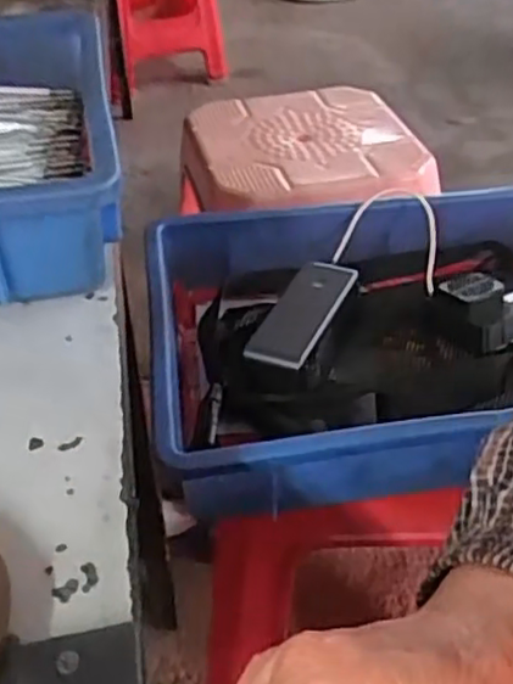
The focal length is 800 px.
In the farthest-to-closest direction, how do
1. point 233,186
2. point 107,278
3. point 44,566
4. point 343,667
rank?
point 233,186, point 107,278, point 44,566, point 343,667

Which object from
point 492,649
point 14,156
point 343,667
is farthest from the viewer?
point 14,156

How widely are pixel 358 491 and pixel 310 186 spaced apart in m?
0.481

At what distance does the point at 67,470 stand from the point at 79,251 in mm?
134

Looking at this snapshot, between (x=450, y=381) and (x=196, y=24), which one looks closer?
(x=450, y=381)

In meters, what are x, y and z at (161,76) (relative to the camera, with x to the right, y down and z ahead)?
(-0.297, -0.834, 2.501)

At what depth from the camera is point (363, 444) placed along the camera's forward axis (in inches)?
19.45

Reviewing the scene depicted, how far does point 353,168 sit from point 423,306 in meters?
0.326

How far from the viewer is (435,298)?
66.1 cm

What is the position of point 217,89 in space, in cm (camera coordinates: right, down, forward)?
(-12.8, -83.2, 262.1)

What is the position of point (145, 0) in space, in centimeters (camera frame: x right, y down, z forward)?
(-36.4, -112.4, 262.2)

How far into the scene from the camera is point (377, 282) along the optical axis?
0.732 metres

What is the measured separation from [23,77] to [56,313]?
10.73 inches

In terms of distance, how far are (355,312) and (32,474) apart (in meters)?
0.401

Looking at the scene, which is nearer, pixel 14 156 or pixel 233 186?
pixel 14 156

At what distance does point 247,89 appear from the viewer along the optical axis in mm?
2753

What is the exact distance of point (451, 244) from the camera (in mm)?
730

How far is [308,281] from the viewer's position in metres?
0.648

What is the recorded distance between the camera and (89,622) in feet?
1.005

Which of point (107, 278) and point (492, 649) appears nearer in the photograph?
point (492, 649)

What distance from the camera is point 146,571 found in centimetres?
100.7

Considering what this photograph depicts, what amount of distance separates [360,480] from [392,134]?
65.3cm

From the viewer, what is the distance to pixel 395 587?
3.452 ft
